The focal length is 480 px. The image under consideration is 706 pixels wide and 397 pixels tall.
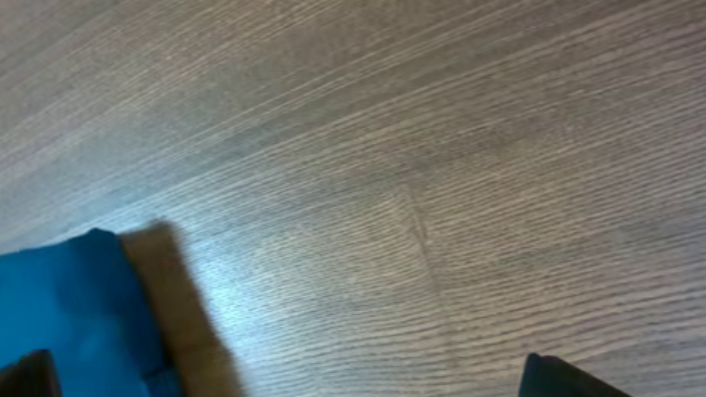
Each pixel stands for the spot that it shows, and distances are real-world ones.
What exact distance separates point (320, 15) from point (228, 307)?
173 mm

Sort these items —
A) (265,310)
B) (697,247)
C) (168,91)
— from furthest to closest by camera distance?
(168,91) → (265,310) → (697,247)

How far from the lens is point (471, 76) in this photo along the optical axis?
241 mm

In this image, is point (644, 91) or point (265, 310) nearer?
point (644, 91)

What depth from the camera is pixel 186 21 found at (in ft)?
0.949

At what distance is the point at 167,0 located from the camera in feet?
0.963

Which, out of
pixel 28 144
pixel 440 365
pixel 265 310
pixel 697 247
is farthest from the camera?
pixel 28 144

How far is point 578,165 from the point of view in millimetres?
227

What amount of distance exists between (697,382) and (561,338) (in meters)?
0.051

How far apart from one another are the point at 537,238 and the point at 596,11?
0.105m

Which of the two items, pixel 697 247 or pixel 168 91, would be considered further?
pixel 168 91

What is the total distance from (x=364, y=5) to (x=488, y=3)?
0.062 meters

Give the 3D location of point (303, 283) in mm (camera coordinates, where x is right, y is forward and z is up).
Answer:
(-27, 262, -46)

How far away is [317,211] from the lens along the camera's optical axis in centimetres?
26.1

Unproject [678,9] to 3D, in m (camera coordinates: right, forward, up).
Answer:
(0.137, 0.219, 0.080)

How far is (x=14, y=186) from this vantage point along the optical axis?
1.074ft

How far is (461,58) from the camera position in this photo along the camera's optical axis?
9.56 inches

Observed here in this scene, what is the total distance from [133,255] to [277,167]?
115 mm

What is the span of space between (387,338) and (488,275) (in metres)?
0.059

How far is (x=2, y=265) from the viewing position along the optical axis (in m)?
0.282

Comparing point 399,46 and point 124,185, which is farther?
point 124,185

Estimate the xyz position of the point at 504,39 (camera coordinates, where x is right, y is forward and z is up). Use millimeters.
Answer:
(71, 237, 75)

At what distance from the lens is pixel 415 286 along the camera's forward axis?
245 mm
